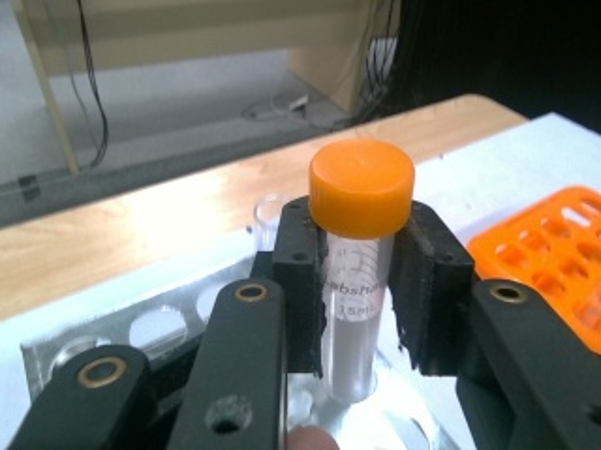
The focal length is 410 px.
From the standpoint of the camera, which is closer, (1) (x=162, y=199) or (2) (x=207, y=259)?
(2) (x=207, y=259)

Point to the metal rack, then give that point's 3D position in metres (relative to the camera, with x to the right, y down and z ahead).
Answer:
[158,329], at (-0.045, 0.033, 0.131)

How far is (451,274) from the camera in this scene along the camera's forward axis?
0.256 feet

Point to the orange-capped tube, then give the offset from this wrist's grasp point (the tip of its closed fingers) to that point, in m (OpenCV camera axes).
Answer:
(355, 272), offset (0.000, 0.009, -0.016)

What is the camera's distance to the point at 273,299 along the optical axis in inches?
2.86

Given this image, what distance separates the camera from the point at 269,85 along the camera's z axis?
6.606ft

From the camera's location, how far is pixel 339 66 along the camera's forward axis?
1743 mm

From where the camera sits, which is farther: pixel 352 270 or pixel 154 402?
pixel 352 270

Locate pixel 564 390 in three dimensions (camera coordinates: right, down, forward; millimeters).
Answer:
(34, 22, 52)

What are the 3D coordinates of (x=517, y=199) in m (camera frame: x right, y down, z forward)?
(0.180, -0.021, 0.331)

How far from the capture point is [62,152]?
1499 millimetres

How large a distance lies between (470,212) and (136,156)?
1425 millimetres

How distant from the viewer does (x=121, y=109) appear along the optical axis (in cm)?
173.9

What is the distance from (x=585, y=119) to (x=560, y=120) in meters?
0.680

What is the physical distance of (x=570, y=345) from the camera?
0.060 metres

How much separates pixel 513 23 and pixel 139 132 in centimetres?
133.8

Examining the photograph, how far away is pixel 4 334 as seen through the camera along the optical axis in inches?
8.44

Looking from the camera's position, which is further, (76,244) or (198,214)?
(198,214)

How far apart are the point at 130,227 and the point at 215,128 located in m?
1.449
